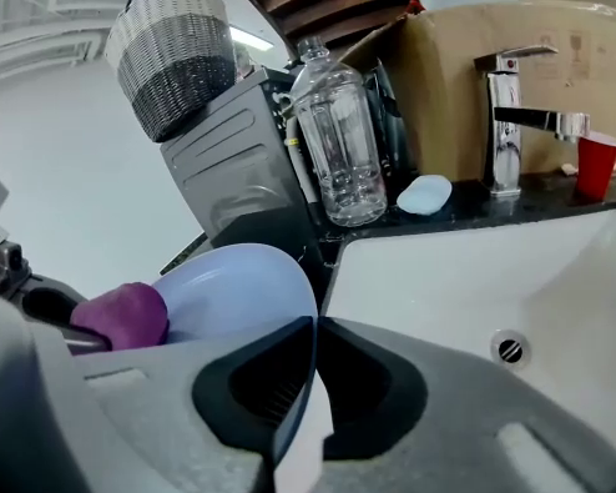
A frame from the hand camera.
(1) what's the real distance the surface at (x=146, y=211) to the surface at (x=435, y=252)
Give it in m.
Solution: 2.048
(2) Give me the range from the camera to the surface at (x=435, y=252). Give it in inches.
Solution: 6.9
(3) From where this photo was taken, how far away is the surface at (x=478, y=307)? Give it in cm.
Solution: 11.8
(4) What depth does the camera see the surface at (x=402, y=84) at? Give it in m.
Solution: 0.276
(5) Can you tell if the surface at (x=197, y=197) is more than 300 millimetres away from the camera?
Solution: yep
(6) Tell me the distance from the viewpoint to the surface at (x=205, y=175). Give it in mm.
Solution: 555
